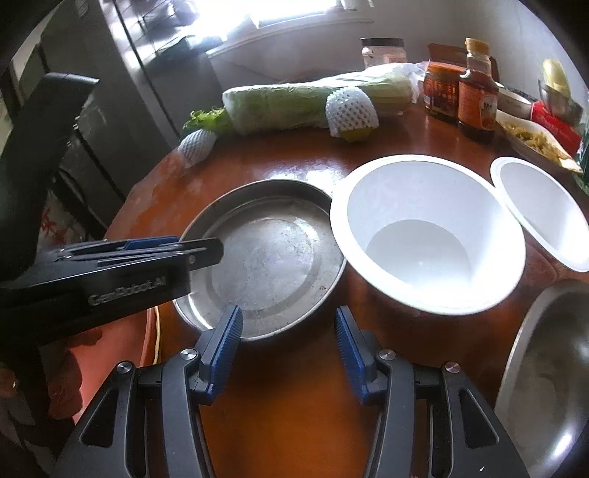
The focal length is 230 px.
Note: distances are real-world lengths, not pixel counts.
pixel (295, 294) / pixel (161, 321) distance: 11.5 cm.
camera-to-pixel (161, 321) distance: 16.1 cm.
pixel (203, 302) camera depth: 15.3 cm.
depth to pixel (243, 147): 32.2 cm.
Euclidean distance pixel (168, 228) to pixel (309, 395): 23.1 cm.
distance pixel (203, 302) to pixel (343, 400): 11.3 cm.
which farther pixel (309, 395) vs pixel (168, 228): Pixel (168, 228).
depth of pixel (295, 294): 14.5 cm.
